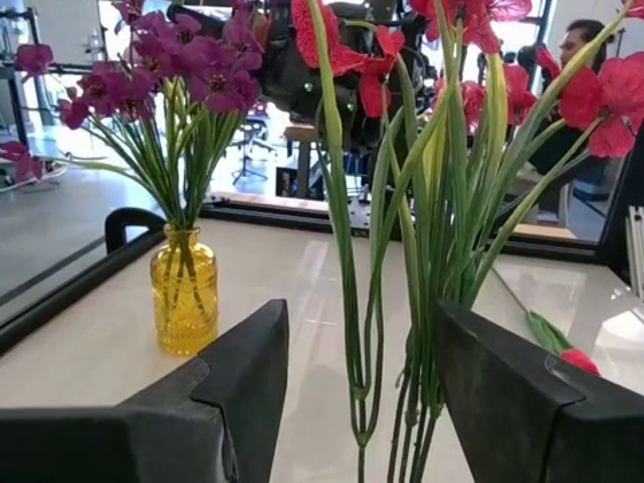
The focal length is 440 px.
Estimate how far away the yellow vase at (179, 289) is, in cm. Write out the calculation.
True size ≈ 6.1 cm
Edge pixels: (152, 291), (216, 288)
Size in the image = √((216 - 152)² + (291 - 288)²) = 64 px
Depth = focal length × true size / size in the image = 440 × 6.1 / 64 = 41.9 cm
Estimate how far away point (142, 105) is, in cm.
31.2
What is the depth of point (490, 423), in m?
0.077
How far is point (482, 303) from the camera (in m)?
0.576
